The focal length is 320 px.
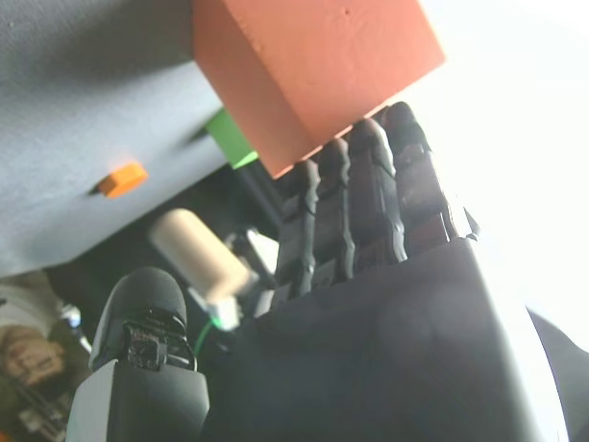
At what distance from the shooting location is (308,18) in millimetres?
159

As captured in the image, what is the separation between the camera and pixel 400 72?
17.1 centimetres

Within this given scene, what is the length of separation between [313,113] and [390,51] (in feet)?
0.188

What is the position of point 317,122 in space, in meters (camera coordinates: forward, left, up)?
(0.157, -0.011, 0.048)

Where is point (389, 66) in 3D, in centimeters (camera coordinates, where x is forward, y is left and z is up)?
(16.9, -5.0, 8.2)

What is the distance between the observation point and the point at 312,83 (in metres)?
0.158

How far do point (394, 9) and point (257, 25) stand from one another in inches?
3.01

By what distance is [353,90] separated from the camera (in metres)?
0.163

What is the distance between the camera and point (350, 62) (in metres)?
0.163

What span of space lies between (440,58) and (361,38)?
0.050 metres

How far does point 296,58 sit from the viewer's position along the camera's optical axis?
0.157 meters

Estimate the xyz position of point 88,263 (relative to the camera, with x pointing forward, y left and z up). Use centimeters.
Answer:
(75.0, 47.2, -9.9)

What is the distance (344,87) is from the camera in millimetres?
162

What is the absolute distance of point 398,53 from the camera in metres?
0.171

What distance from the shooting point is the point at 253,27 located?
15.3cm
